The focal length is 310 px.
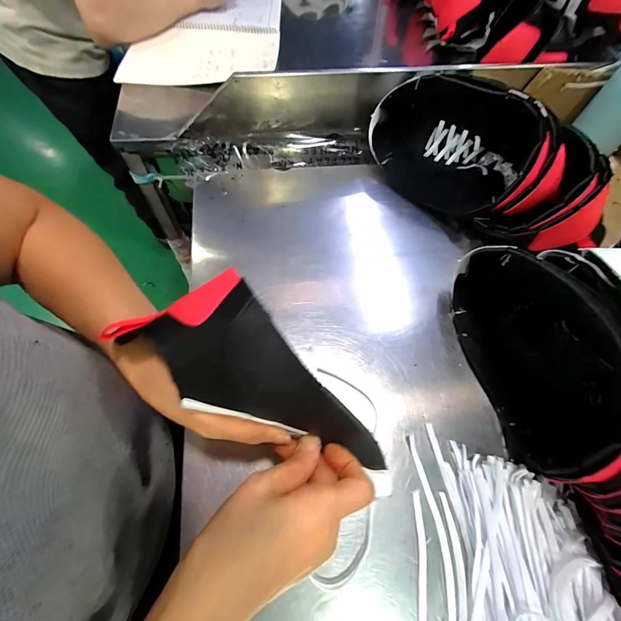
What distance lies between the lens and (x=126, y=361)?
9.38 inches

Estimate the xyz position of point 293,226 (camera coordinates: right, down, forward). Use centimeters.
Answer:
(-2.5, -11.9, 44.4)

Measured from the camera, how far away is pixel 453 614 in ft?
0.864

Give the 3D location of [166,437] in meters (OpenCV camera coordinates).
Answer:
(-0.171, 0.151, 0.371)

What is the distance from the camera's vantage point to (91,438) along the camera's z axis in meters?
0.206

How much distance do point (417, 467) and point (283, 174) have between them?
442 mm

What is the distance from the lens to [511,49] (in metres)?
0.560

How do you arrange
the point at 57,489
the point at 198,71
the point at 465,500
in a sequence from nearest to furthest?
the point at 57,489 → the point at 465,500 → the point at 198,71

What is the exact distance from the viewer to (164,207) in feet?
2.121

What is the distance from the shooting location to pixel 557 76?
470 mm

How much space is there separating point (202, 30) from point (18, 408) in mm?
800

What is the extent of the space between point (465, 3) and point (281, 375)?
0.901 metres

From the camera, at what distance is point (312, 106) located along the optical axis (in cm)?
48.1

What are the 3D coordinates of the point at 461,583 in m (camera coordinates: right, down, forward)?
(0.131, 0.236, 0.270)

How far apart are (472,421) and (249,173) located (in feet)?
1.502

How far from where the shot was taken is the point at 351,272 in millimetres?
412

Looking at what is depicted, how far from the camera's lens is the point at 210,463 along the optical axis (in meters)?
0.307

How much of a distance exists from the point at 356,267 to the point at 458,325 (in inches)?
5.82

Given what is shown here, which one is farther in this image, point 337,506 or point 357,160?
point 357,160

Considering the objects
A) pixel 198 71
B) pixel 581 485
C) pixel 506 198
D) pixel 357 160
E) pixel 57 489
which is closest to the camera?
pixel 57 489

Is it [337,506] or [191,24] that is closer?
[337,506]

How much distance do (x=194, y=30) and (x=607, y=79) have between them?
0.757m

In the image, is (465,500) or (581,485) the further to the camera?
(465,500)
